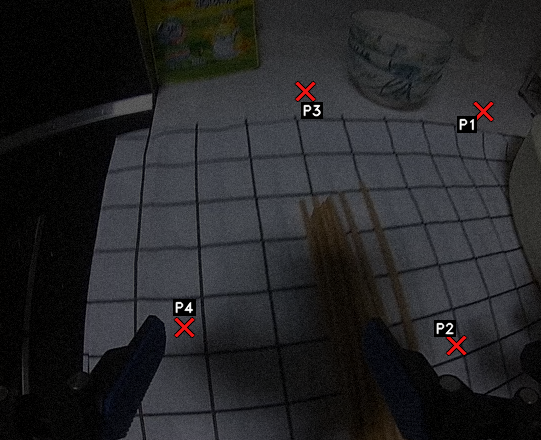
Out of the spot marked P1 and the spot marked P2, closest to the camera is the spot marked P2.
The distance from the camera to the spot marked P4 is 19.0 cm.
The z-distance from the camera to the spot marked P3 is 34.0 cm.
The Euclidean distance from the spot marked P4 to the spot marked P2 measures 20.7 cm.
